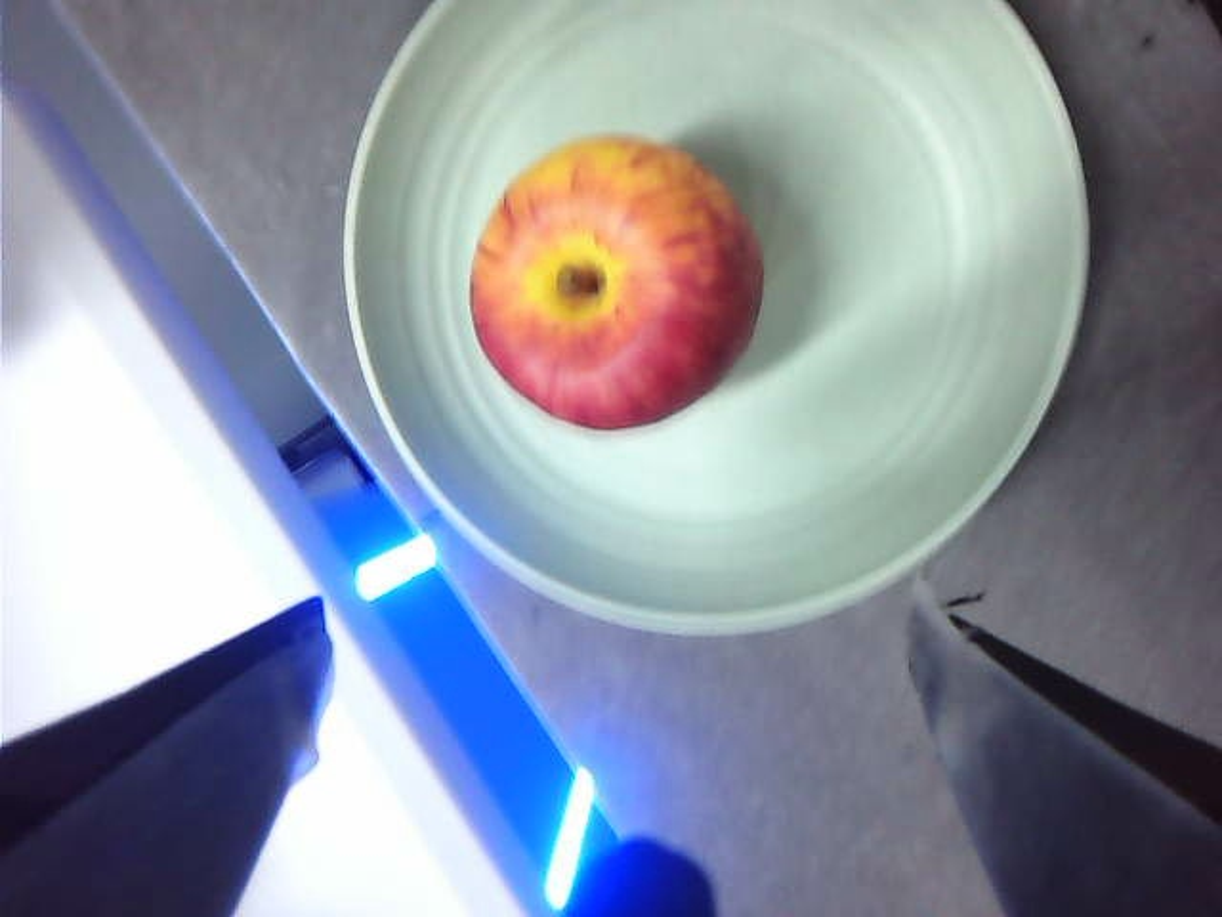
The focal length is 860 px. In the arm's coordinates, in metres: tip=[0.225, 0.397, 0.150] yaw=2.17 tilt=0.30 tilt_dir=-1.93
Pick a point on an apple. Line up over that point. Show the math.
Apple: at (617, 281)
Going straight down, the gripper lands at: (700, 486)
Gap right in the picture ≈ -0.014 m
Gap up in the picture ≈ 0.057 m
Picture right, in the arm's axes = (cos(yaw), sin(yaw)) = (cos(2.17), sin(2.17)) = (-0.564, 0.826)
Picture up, in the arm's axes = (-sin(yaw), cos(yaw)) = (-0.826, -0.564)
Move = gap right · picture right + gap up · picture up = -0.014 · (-0.564, 0.826) + 0.057 · (-0.826, -0.564) = (-0.039, -0.044) m
New position = tip + move = (0.225, 0.397) + (-0.039, -0.044) = (0.186, 0.353) m
Length of the move = √((-0.039)² + (-0.044)²) = 0.059 m
Lined up to begin with (within 0.02 m)? 0.059 ≥ 0.02, so no
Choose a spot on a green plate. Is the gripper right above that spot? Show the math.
Green plate: at (900, 461)
Going straight down, the gripper lands at: (700, 486)
Gap right in the picture ≈ 0.058 m
Gap up in the picture ≈ 0.011 m
Picture right, in the arm's axes = (cos(yaw), sin(yaw)) = (cos(2.17), sin(2.17)) = (-0.564, 0.826)
Picture up, in the arm's axes = (-sin(yaw), cos(yaw)) = (-0.826, -0.564)
Move = gap right · picture right + gap up · picture up = 0.058 · (-0.564, 0.826) + 0.011 · (-0.826, -0.564) = (-0.042, 0.042) m
New position = tip + move = (0.225, 0.397) + (-0.042, 0.042) = (0.183, 0.439) m
Length of the move = √((-0.042)² + 0.042²) = 0.059 m
Lined up (within 0.02 m)? 0.059 ≥ 0.02, so no
